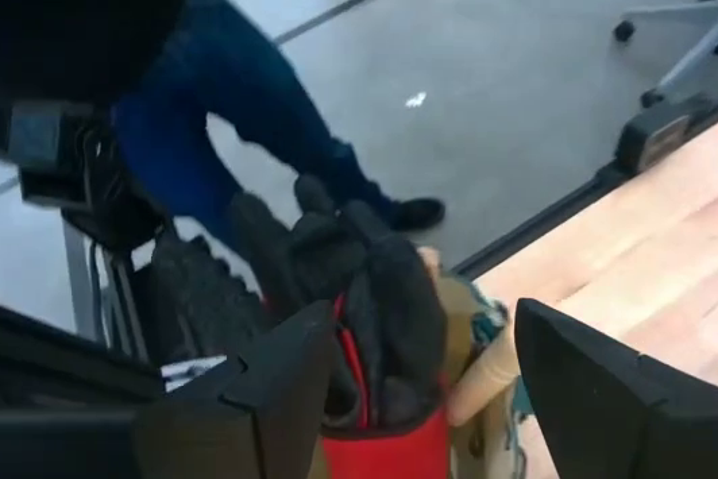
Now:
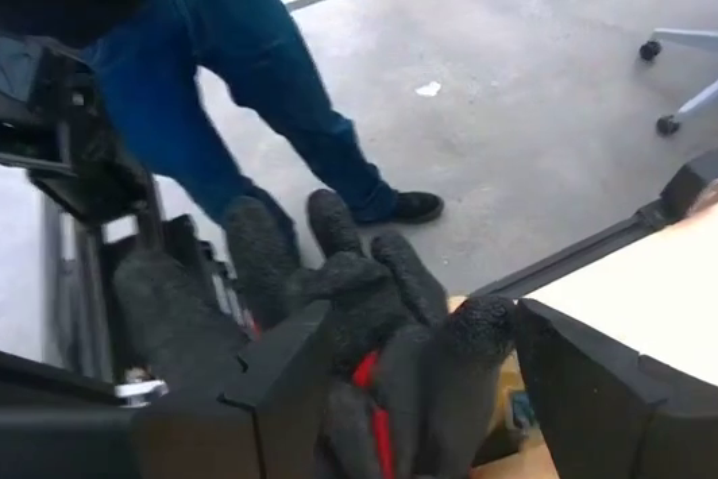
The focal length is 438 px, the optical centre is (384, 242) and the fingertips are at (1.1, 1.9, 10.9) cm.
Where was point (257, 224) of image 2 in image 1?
[253, 210]
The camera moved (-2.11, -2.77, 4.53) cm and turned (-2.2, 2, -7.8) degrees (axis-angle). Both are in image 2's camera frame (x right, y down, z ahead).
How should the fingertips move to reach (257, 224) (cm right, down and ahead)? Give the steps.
Match in image 1: (253, 210)
Lens distortion: small
Without the rotation = (253, 210) rotated by (2.2, -2, 7.8) degrees = (242, 174)
Disparity in y = 174 - 224 = -50 px
Pixels from centre = 174 - 242 = -68 px
Depth = (focal length × move down - pixels from centre × move ahead) / disparity = (438 × (-2.77) - (-68) × 4.53) / (-50) = (-1213.26 - (-308.04)) / (-50) = -905.22 / (-50) = 18.1 cm
Right of the camera = (x - centre x) × depth / focal length = (257 - 384) × 18.1 / 438 = -5.2 cm
Down from the camera = (y - centre y) × depth / focal length = (224 - 242) × 18.1 / 438 = -0.7 cm
Offset = (right, down, depth) - fingertips = (-5.2, -0.7, 18.1) - (1.1, 1.9, 10.9) = (-6.3, -2.6, 7.2) cm
Would the fingertips close on that exact spot? no
